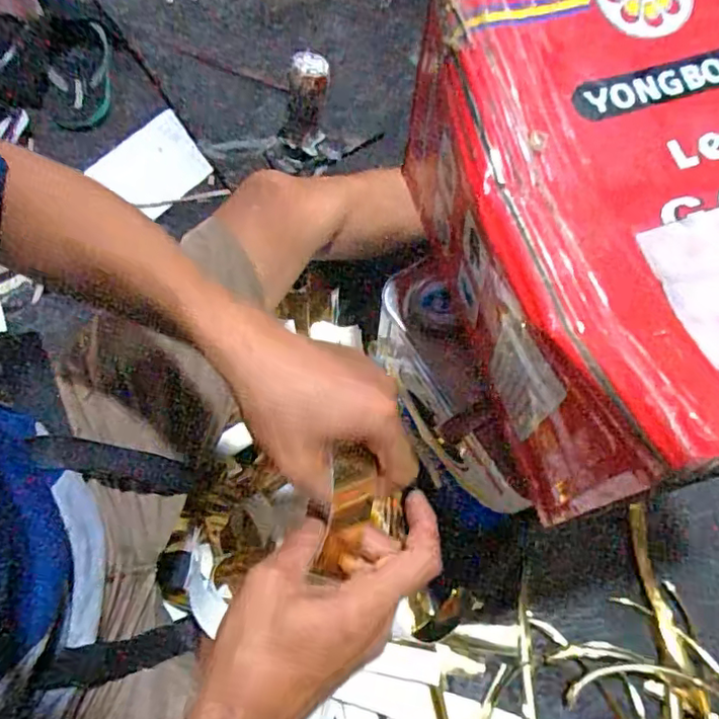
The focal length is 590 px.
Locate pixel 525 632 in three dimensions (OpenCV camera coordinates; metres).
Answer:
(0.184, 0.304, 0.661)

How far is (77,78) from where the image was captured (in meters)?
0.886

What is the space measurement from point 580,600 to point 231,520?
0.399 meters

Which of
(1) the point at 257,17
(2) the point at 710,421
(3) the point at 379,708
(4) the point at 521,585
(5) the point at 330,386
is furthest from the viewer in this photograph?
(1) the point at 257,17

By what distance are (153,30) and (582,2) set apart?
79.6 centimetres

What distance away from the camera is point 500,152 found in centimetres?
34.4

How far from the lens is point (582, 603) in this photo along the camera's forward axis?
0.663 m

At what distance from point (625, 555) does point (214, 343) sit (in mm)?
549

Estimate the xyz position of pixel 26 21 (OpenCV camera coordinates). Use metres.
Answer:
(-0.501, -0.509, 0.896)

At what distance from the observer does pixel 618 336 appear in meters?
0.298

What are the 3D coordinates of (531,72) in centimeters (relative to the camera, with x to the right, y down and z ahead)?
(10.2, -17.0, 35.3)

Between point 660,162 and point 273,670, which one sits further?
point 660,162

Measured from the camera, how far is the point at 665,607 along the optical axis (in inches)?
25.22

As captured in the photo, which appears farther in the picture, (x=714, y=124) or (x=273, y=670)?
(x=714, y=124)

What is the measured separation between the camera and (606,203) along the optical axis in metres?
0.339

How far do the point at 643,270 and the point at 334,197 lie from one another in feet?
1.323

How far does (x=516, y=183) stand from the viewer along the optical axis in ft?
1.118

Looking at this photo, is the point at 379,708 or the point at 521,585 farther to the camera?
the point at 521,585

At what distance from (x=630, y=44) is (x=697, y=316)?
7.17 inches

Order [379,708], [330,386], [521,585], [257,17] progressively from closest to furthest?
[330,386], [379,708], [521,585], [257,17]

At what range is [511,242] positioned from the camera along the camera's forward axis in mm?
327

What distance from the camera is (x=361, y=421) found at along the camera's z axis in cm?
32.3

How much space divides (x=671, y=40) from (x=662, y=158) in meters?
0.083
